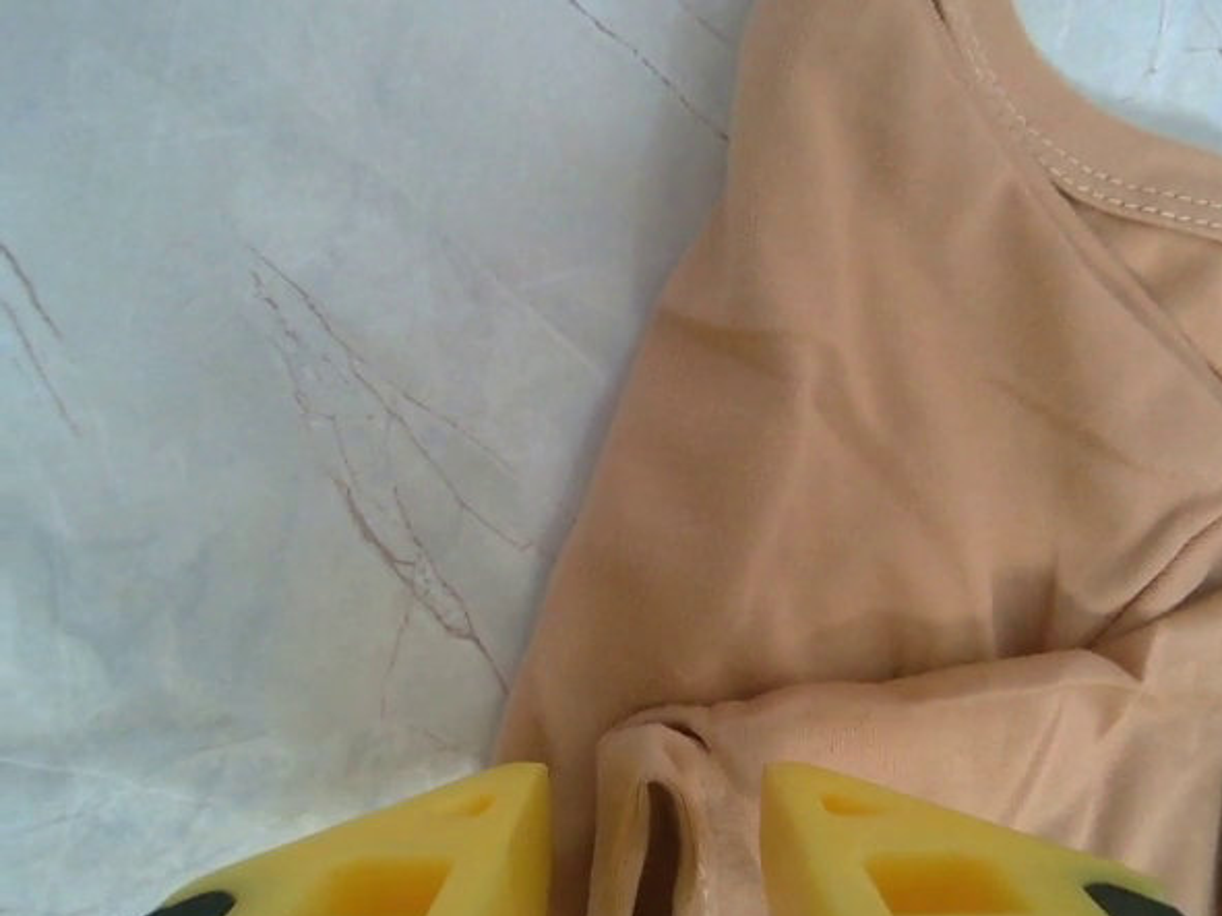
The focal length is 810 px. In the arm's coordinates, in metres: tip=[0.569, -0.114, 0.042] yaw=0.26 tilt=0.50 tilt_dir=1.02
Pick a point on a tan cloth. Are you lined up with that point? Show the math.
Tan cloth: pixel (958, 486)
Spot straight below the gripper: (652, 800)
Gap right in the picture ≈ 0.050 m
Gap up in the picture ≈ 0.033 m
Picture right, in the arm's axes = (cos(yaw), sin(yaw)) = (cos(0.26), sin(0.26)) = (0.966, 0.257)
Picture up, in the arm's axes = (-sin(yaw), cos(yaw)) = (-0.257, 0.966)
Move = gap right × picture right + gap up × picture up = 0.050 × (0.966, 0.257) + 0.033 × (-0.257, 0.966) = (0.040, 0.045) m
Goal = tip + move = (0.569, -0.114) + (0.040, 0.045) = (0.609, -0.069) m
Distance to move = √(0.040² + 0.045²) = 0.060 m
Lined up (within 0.02 m)? 0.060 ≥ 0.02, so no
